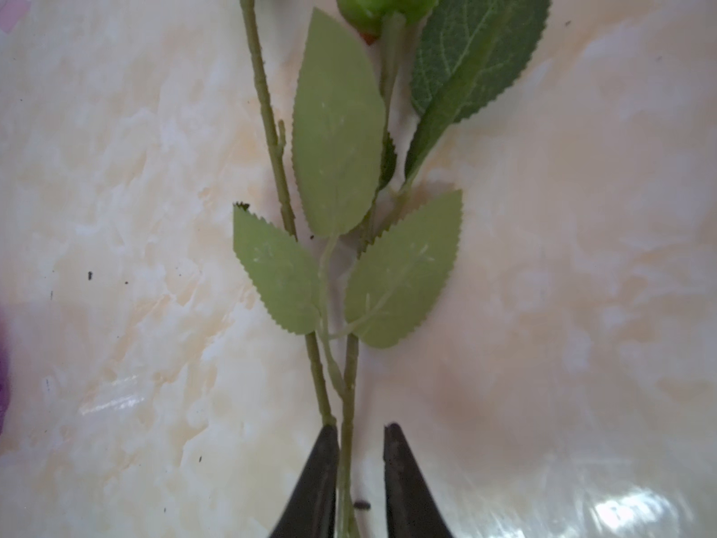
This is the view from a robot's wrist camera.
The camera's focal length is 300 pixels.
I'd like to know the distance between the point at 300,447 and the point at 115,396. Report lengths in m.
Estimated: 0.107 metres.

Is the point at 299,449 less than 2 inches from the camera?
No

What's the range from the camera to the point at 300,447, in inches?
About 4.8 inches from the camera.

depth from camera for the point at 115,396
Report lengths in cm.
Close to 15.4 centimetres.

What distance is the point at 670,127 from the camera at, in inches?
The depth is 3.6 inches.

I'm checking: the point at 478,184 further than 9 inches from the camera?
No

